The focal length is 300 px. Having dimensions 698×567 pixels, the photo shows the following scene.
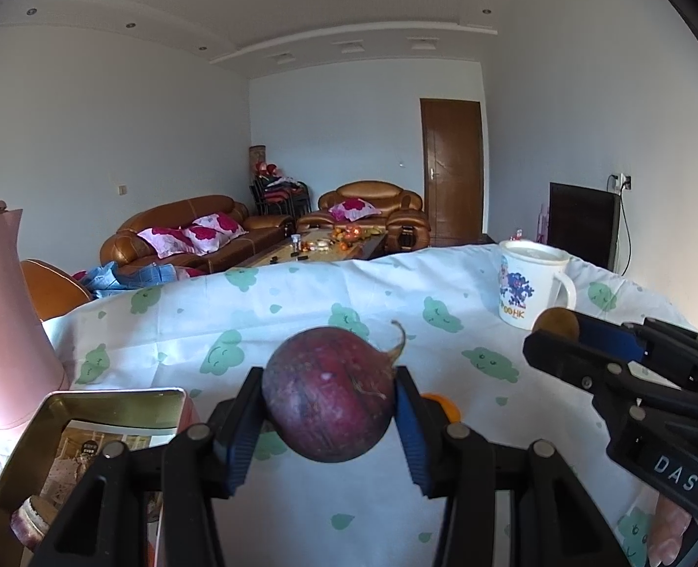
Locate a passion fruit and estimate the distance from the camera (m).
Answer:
(330,394), 0.085 m

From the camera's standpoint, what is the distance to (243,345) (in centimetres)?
30.7

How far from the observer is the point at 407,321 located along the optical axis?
366 mm

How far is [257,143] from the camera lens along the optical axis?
13.759 ft

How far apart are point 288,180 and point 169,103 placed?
197.6 cm

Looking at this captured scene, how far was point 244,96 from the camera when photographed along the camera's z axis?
3.82 m

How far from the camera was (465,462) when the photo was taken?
0.06 metres

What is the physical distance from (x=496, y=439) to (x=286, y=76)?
16.375ft

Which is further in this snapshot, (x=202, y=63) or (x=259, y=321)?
(x=202, y=63)

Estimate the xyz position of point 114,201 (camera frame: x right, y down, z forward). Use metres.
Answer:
(-2.080, -0.780, 2.014)

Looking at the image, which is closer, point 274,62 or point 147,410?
point 147,410

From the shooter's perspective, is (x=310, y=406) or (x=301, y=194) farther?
(x=301, y=194)

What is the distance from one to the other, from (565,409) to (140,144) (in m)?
3.36

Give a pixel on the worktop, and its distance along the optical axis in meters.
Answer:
(542, 412), 0.198 meters

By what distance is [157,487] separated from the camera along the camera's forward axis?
0.181 ft

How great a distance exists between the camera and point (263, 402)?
96 mm

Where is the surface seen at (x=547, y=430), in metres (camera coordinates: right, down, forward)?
(0.161, 0.113, 0.179)

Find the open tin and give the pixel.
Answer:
(9,493)

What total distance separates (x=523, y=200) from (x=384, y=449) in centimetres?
325.5

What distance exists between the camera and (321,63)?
3583 millimetres
